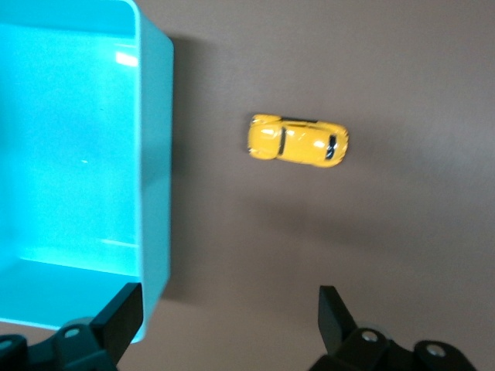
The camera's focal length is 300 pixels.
Measured end to end, the yellow beetle car at (317, 143) is approximately 0.104 m.
A straight line from the yellow beetle car at (317, 143) to the turquoise bin at (87, 65) would be 0.271 m long.
The real width of the yellow beetle car at (317, 143) is roughly 0.045 m.
The depth of the turquoise bin at (87, 65) is 0.336 m.
Along the camera's viewing axis, the yellow beetle car at (317, 143) is 0.304 m out.
